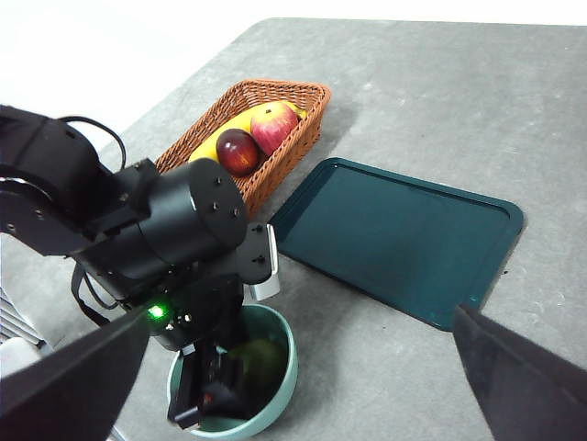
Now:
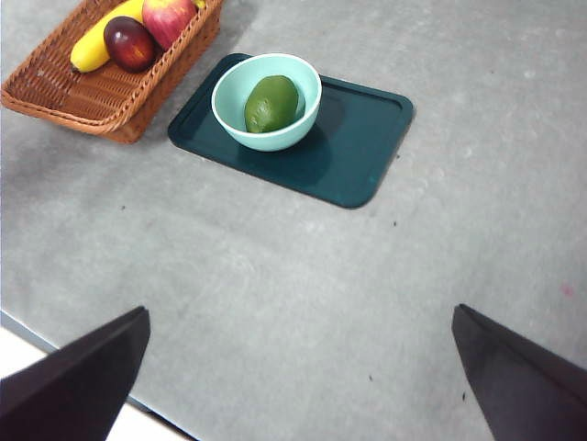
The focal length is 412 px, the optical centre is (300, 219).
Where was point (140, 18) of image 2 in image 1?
[249, 130]
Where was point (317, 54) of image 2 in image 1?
[415, 157]
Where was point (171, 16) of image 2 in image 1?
[274, 128]
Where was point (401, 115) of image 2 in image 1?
[509, 224]
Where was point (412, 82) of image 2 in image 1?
[522, 187]
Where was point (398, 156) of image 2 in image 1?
[506, 272]
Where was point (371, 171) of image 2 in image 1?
[472, 288]
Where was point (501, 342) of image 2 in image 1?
on the gripper
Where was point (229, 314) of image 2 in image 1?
out of view
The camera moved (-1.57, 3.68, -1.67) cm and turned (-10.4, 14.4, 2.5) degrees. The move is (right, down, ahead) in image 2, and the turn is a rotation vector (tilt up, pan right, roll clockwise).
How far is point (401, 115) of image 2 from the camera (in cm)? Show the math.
In image 1: (509, 224)
Lens distortion: small
With the camera's turn undone = (509, 224) rotated by (10.4, -14.4, -2.5) degrees = (392, 145)
Disparity in y = 145 - 115 = 30 px
Pixels from centre = 145 - 219 = -74 px
Depth = (focal length * move down - pixels from centre * move ahead) / disparity = (412 * 3.68 - (-74) * (-1.67)) / 30 = (1516.16 - 123.58) / 30 = 1392.58 / 30 = 46.4 cm
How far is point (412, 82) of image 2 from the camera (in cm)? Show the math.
In image 1: (522, 187)
Lens distortion: small
With the camera's turn undone = (522, 187) rotated by (10.4, -14.4, -2.5) degrees = (404, 109)
Disparity in y = 109 - 82 = 27 px
Pixels from centre = 109 - 219 = -110 px
Depth = (focal length * move down - pixels from centre * move ahead) / disparity = (412 * 3.68 - (-110) * (-1.67)) / 27 = (1516.16 - 183.7) / 27 = 1332.46 / 27 = 49.4 cm
